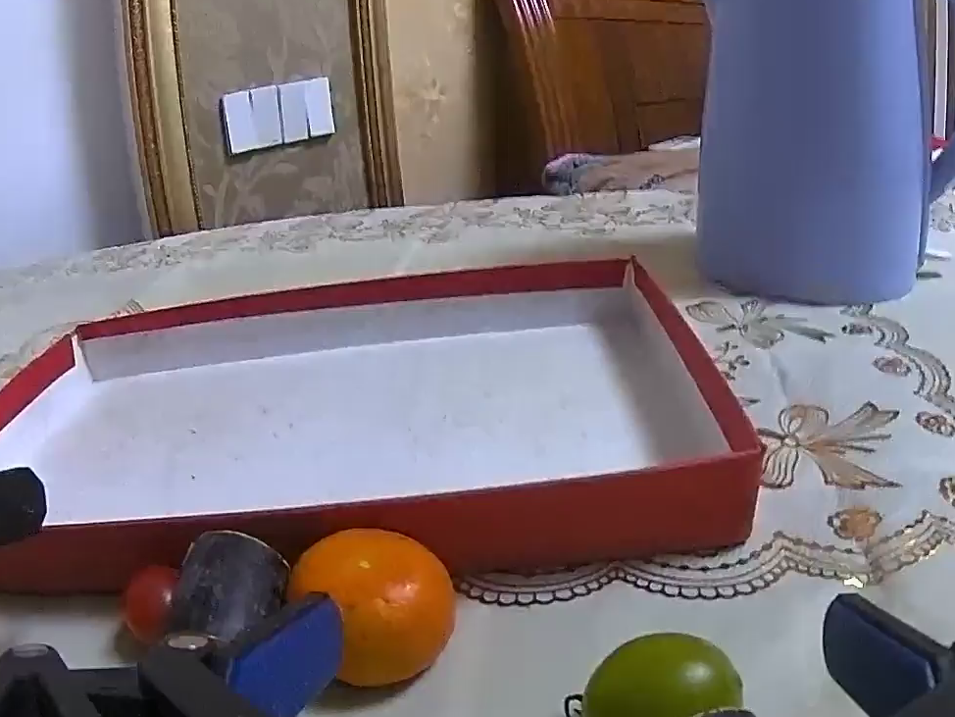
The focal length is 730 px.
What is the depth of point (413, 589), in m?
0.173
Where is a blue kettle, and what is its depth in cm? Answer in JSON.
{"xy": [824, 181], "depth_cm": 38.5}
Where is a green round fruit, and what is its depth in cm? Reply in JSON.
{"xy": [654, 682], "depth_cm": 14.0}
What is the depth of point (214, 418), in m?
0.306
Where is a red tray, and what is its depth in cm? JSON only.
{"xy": [534, 416], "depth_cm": 29.6}
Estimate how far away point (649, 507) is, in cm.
20.8
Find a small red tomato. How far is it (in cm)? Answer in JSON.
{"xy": [148, 593], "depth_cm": 17.8}
